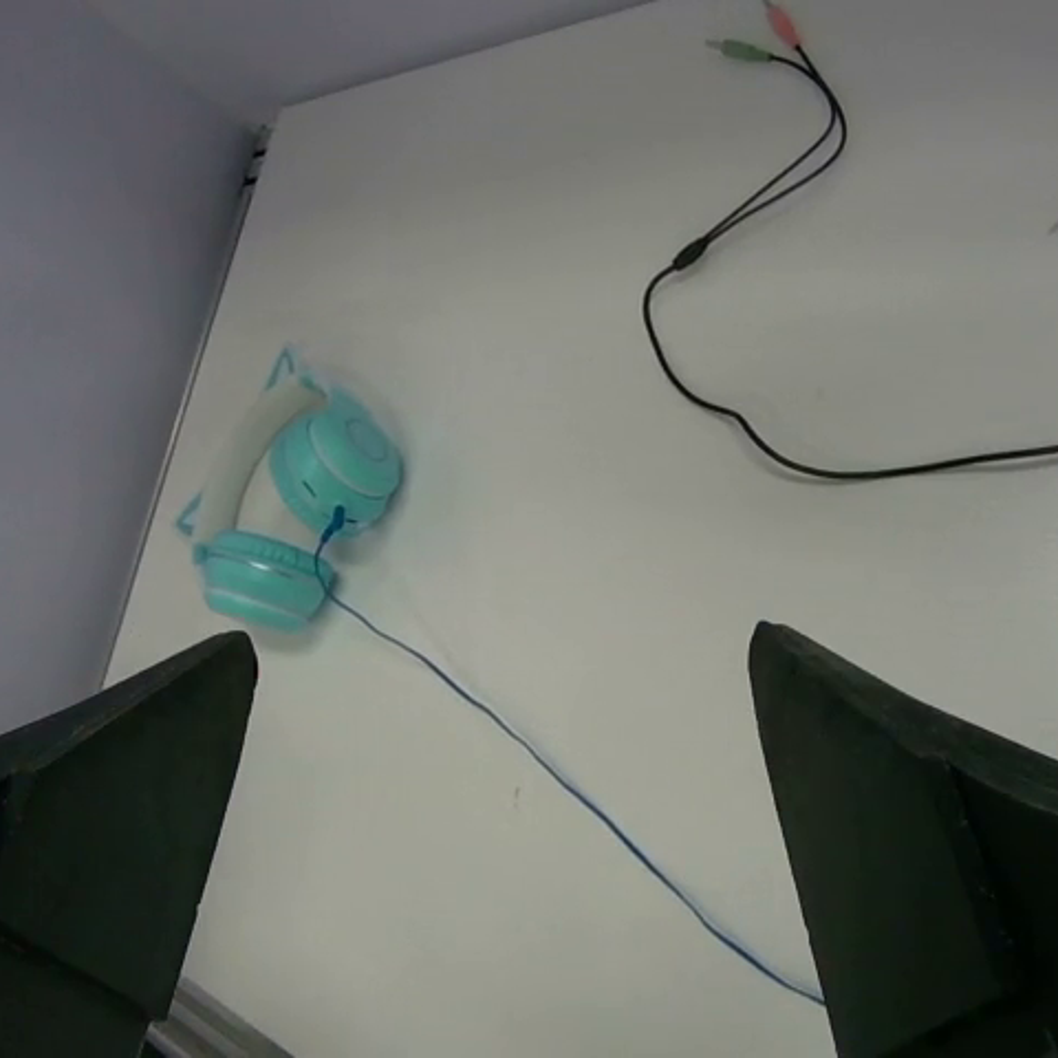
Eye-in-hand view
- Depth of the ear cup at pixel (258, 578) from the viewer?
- 21.2 in, roughly.
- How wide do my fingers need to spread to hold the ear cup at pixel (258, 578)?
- 2.1 in, roughly.
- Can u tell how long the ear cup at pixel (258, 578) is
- Probably 3.3 in.
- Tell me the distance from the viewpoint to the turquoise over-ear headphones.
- 20.8 in from the camera.
